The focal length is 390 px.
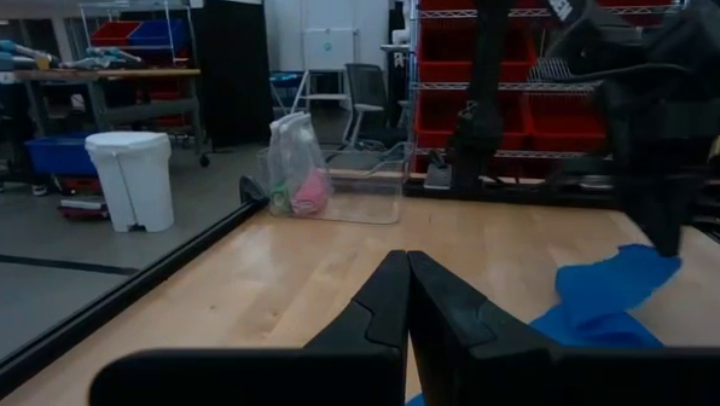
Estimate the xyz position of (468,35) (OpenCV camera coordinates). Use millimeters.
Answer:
(533, -824, 1899)

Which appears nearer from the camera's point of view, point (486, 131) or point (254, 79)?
point (486, 131)

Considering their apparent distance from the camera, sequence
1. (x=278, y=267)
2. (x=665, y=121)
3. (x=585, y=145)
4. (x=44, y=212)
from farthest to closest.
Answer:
(x=44, y=212), (x=585, y=145), (x=278, y=267), (x=665, y=121)

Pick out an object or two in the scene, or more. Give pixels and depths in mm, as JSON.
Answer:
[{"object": "white bin", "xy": [135, 177], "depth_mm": 2433}]

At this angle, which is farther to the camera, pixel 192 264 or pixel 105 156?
pixel 105 156

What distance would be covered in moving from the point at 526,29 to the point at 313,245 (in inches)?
70.45

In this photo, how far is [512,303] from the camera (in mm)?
414

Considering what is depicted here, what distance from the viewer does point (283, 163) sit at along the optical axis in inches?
25.04

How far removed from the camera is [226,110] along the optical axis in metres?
4.378

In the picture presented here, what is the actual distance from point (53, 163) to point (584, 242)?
3228mm

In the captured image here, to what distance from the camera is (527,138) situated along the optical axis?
190.0 centimetres

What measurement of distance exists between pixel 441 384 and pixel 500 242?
1.719ft

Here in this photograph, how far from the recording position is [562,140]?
73.79 inches

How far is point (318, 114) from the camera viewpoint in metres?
5.076

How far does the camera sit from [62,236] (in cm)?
250.9

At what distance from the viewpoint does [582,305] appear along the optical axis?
15.18 inches

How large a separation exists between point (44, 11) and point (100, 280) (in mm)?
4281

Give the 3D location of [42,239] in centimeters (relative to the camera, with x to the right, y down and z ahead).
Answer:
(-195.2, 22.8, 245.2)
